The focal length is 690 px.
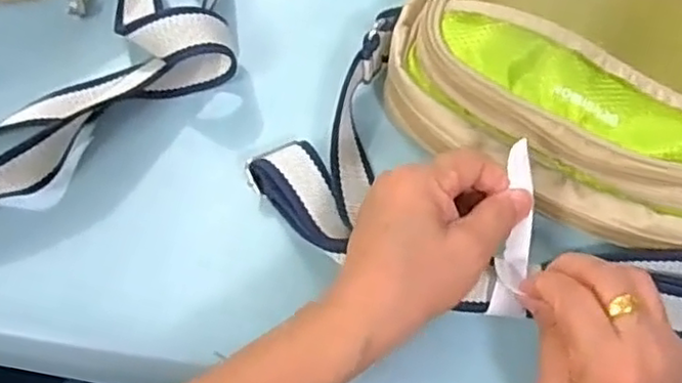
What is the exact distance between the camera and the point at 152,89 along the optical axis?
42.5 centimetres

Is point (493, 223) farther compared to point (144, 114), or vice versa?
point (144, 114)

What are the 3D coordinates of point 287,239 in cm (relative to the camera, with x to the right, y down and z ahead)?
(-3.1, 2.7, 39.5)

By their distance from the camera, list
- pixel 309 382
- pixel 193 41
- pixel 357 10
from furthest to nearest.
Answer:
pixel 357 10 → pixel 193 41 → pixel 309 382

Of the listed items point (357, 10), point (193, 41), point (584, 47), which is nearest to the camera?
point (584, 47)

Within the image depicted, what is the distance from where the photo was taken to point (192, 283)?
0.385m

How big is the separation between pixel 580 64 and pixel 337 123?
5.37 inches

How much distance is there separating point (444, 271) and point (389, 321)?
0.033 m

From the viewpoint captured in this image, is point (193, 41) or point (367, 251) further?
point (193, 41)

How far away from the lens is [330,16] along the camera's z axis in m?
0.461

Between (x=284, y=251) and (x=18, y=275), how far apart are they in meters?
0.146

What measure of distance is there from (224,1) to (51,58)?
0.120m

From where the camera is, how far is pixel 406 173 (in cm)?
31.7

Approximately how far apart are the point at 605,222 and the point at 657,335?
8.1 centimetres

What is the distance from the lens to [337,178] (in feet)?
1.271

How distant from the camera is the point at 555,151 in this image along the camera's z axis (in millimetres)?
373

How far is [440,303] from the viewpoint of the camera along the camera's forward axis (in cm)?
30.7

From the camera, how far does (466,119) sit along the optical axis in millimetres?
397

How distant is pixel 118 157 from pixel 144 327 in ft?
0.353

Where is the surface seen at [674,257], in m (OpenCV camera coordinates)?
(0.186, 0.037, 0.383)

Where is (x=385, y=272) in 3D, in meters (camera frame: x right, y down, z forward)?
(0.020, 0.036, 0.303)

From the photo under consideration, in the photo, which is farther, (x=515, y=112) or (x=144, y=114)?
(x=144, y=114)

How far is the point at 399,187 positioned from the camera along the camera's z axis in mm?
314
